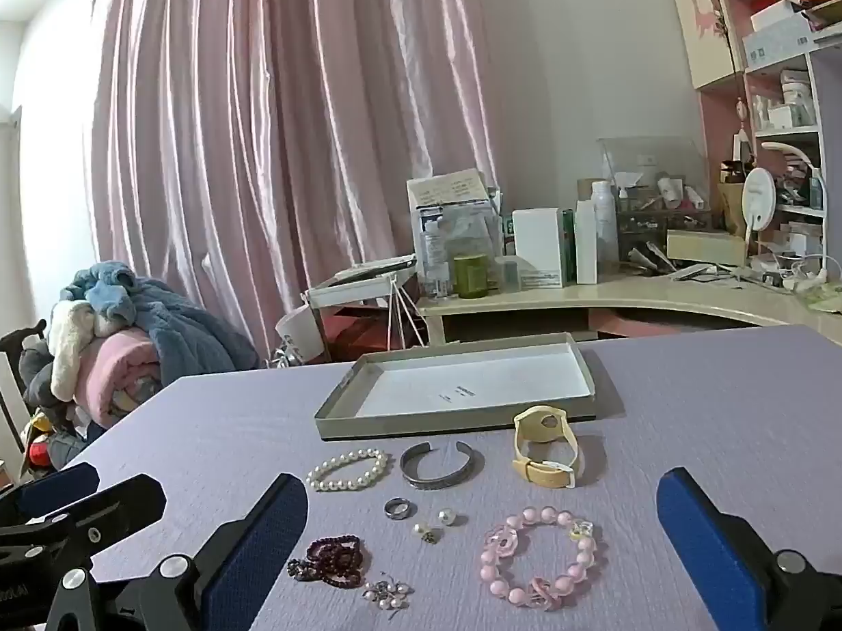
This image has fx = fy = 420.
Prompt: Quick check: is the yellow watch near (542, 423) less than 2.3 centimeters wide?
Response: No

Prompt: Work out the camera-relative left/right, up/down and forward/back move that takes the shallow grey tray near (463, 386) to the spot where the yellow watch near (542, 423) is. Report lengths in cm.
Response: 7.7 centimeters to the right / 2.2 centimeters down / 14.2 centimeters back

